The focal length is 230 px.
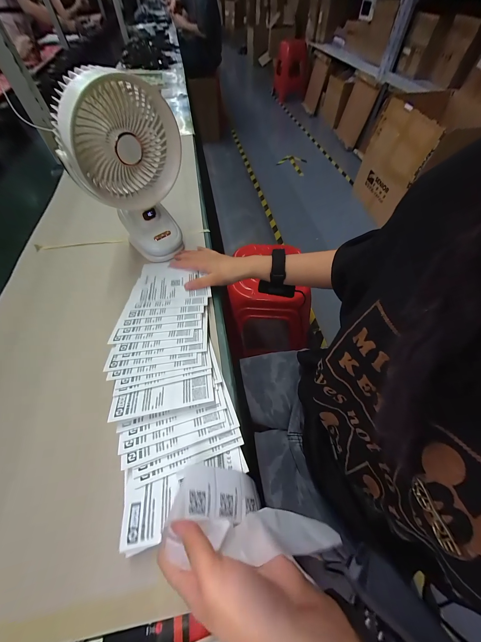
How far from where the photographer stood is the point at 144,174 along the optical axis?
397 mm

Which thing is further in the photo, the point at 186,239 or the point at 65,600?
the point at 186,239

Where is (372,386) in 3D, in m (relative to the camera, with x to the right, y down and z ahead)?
(0.115, 0.057, 0.201)

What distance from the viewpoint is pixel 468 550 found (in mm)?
123

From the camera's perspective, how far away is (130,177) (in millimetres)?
386

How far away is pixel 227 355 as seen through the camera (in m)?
0.343

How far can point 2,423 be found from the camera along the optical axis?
21.40 inches

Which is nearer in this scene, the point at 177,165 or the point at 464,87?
the point at 177,165

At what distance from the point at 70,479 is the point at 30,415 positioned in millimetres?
188

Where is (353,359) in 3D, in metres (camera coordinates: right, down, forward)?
(0.106, 0.035, 0.215)

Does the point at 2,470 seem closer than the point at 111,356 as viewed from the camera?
No

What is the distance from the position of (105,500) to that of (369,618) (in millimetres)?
625

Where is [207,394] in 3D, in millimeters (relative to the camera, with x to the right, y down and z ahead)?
(-39, 86, 271)

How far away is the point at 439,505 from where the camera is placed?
13.9cm

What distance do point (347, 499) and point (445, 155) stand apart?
166.8cm

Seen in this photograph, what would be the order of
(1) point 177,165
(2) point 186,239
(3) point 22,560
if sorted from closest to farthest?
(1) point 177,165 < (3) point 22,560 < (2) point 186,239

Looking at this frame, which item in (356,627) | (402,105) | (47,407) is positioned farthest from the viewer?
(402,105)

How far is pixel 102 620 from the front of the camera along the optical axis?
0.667 feet

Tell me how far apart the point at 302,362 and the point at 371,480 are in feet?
0.710

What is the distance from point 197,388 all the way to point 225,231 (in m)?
1.595

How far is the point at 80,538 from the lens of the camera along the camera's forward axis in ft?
1.600

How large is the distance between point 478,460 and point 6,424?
0.821m

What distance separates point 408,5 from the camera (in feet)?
5.215
